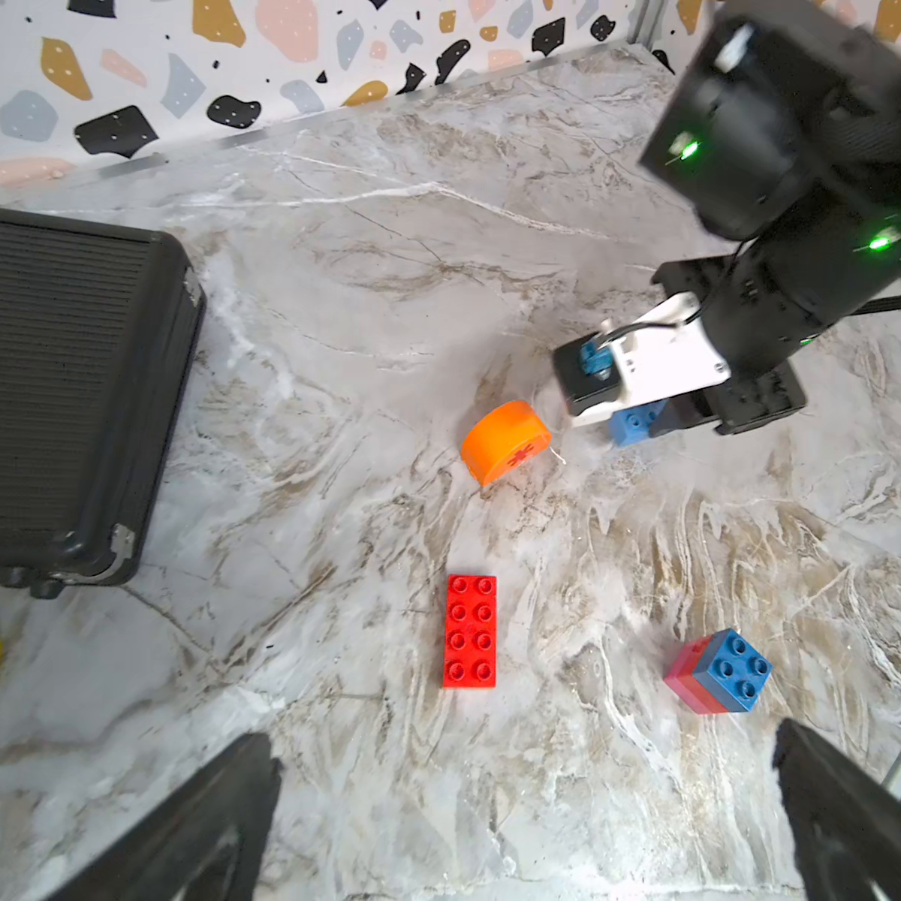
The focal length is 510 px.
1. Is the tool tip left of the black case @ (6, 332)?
No.
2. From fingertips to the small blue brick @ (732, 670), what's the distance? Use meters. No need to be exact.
0.24 m.
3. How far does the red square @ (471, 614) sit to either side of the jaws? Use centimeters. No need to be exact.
3 cm to the left.
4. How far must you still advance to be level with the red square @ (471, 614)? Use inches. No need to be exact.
7 in.
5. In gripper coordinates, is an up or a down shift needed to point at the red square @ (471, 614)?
Down.
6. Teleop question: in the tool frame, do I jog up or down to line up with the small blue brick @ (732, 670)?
Down.
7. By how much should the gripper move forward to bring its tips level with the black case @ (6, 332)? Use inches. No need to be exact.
9 in.
